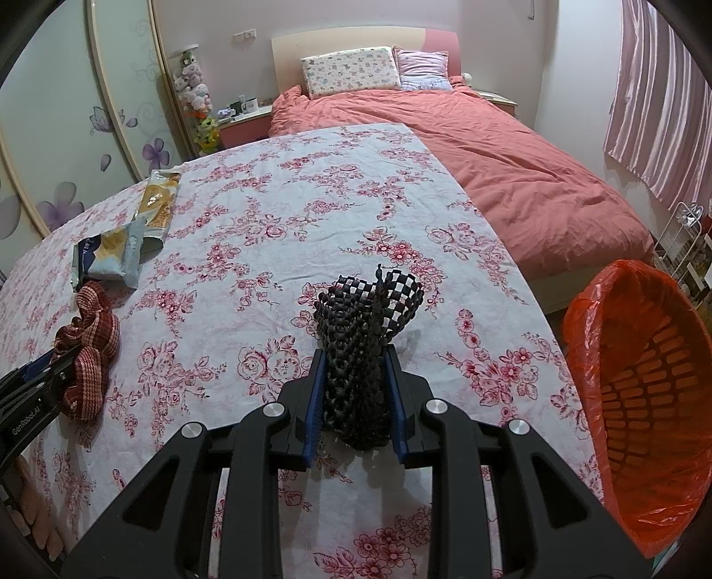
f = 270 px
Has point (490,132) got more than 44 centimeters of space between it and the camera? Answer in JSON.
=> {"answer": true}
Of point (338,112) and point (245,393), which is a longer way from the camera? Answer in JSON.
=> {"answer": "point (338,112)"}
What is the distance between the camera and point (293,173)? (Unit: centimetres) Answer in JSON.
=> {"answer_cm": 24.8}
Where along the depth axis is point (252,388), counting from the camera? (Unit: centimetres) Answer in JSON.
=> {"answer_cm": 11.8}
distance camera point (448,143)
(Unit: centimetres) Answer in JSON.
=> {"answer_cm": 88.8}
Where along the depth axis is point (196,156), counting from the camera? (Unit: centimetres) Answer in JSON.
=> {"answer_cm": 176.5}
Measure point (338,112) to point (245,393), straight line. (Unit: centimetres) Answer in JSON.
=> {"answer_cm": 144.4}
